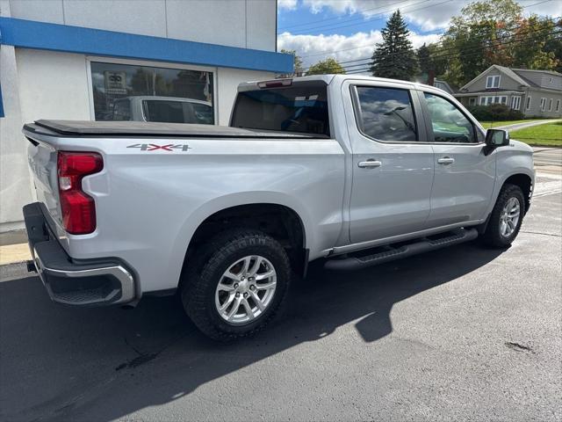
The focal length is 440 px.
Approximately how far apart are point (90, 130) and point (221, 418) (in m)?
1.84

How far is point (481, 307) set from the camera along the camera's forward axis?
402cm

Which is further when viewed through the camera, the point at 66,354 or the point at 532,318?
the point at 532,318

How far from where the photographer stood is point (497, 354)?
3.24m

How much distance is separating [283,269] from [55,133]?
6.02 ft

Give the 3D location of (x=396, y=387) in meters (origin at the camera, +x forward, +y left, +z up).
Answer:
(2.84, -0.75, -1.14)

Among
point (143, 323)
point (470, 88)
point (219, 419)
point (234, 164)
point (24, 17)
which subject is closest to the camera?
point (219, 419)

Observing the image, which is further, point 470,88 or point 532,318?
point 470,88

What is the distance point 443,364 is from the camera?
311cm

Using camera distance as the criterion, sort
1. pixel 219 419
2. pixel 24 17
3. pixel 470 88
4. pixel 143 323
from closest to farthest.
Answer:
pixel 219 419 → pixel 143 323 → pixel 24 17 → pixel 470 88

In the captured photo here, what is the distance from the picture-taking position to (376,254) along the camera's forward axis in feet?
13.4

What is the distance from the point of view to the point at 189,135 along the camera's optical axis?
286cm

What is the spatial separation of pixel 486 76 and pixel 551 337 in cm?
6406

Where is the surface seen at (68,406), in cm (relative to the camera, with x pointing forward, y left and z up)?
(262, 128, -117)

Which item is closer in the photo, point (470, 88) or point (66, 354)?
point (66, 354)

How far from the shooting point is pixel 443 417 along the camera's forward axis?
257 cm

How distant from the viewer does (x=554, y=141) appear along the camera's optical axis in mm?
28094

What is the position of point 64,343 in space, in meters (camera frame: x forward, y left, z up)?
(3.32, 1.64, -1.00)

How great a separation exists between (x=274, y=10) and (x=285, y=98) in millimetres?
5353

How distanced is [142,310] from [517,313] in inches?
131

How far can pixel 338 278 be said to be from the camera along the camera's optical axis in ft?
15.6

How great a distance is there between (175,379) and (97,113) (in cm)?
564

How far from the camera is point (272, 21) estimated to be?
8789mm
